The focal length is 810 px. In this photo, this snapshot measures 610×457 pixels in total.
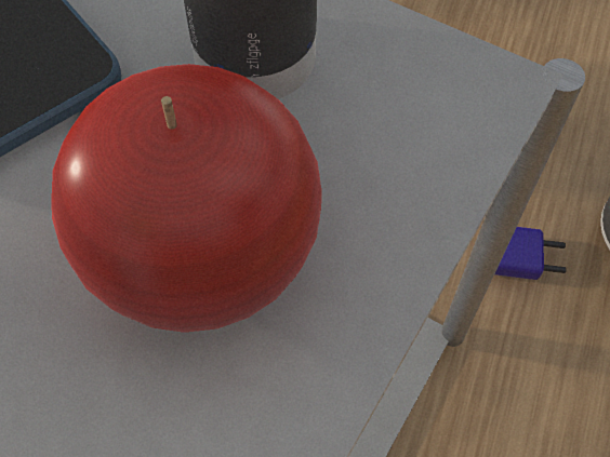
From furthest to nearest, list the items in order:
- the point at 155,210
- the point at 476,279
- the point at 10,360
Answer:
the point at 476,279, the point at 10,360, the point at 155,210

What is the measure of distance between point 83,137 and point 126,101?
0.048 feet

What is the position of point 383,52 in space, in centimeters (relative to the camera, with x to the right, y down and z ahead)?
(3.0, -6.8, 31.2)

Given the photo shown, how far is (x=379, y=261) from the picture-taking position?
0.880ft

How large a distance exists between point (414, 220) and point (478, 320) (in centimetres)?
28.5

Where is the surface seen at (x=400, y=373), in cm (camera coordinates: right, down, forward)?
(6.1, 9.2, 51.7)

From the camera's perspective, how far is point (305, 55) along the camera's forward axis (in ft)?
0.960

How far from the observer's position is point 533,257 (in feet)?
1.791

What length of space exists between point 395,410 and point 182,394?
0.282 meters

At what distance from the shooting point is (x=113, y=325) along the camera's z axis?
0.257 m

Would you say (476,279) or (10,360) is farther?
(476,279)

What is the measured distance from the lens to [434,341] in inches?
20.77

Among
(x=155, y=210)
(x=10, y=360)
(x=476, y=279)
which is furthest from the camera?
(x=476, y=279)

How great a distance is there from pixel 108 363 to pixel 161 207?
7.3cm

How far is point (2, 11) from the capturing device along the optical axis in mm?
311

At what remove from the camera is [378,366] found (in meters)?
0.251

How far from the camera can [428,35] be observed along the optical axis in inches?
12.46

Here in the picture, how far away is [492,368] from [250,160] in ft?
1.188

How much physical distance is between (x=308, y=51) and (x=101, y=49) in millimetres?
78

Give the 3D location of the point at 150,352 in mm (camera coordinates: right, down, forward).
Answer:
(-48, 39, 253)

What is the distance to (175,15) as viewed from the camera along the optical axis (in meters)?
0.321
